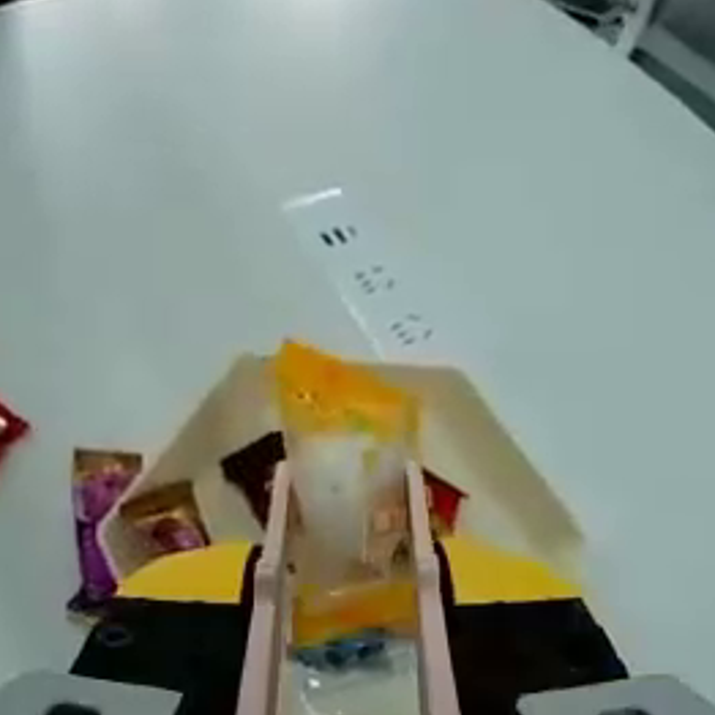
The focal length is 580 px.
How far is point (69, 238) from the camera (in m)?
0.342
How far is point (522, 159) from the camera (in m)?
0.494
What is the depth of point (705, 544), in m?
0.281
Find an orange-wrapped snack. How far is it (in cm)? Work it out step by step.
Location: (350, 421)
Opposite edges: (294, 495), (406, 488)
Size in the image = sqrt((406 - 294)^2 + (495 - 488)^2) = 112 px
Real size ≈ 2.6 cm
Distance = focal length * real size / size in the image = 580 * 2.6 / 112 = 13.5 cm
